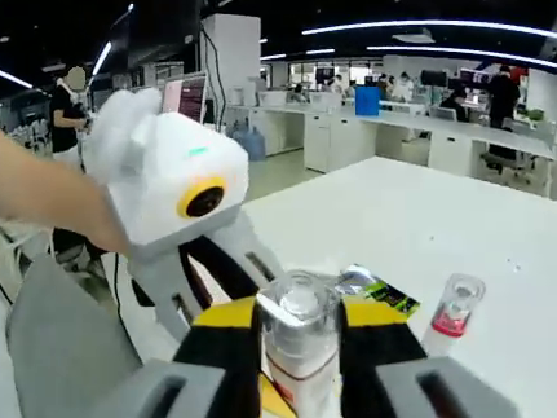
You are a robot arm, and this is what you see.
<question>What distance separates the spot at (352, 175) from the green pack at (388, 297)?</question>
<answer>Approximately 63.7 cm.</answer>
<question>Depth to the spot at (303, 171), please.</question>
<answer>Approximately 333.7 cm.</answer>
<question>Verify: the spot at (465, 140) has smaller depth from the camera than the green pack at (388, 297). Answer yes or no.</question>
<answer>No.</answer>
<question>Measure how far the spot at (465, 140) and the spot at (230, 269) are from each other.</question>
<answer>Approximately 238.3 cm.</answer>
